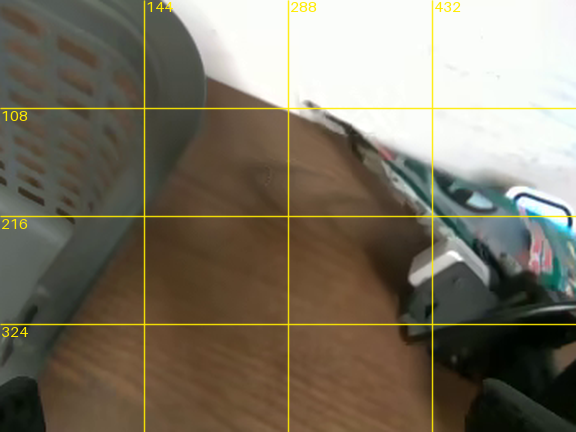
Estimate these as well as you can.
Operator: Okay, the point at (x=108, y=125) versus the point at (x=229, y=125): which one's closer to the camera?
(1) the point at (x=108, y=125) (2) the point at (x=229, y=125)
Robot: 1
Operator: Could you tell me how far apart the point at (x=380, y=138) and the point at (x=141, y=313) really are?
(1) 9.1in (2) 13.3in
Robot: 2
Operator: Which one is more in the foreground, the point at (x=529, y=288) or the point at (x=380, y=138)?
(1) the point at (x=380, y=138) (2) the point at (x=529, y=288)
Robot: 2
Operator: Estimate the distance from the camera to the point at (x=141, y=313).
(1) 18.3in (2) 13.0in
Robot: 1
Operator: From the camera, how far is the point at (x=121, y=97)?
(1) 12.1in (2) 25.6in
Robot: 1
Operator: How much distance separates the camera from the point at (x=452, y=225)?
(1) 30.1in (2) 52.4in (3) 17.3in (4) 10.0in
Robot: 3
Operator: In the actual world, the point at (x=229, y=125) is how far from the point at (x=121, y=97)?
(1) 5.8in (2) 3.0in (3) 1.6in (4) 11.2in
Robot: 4
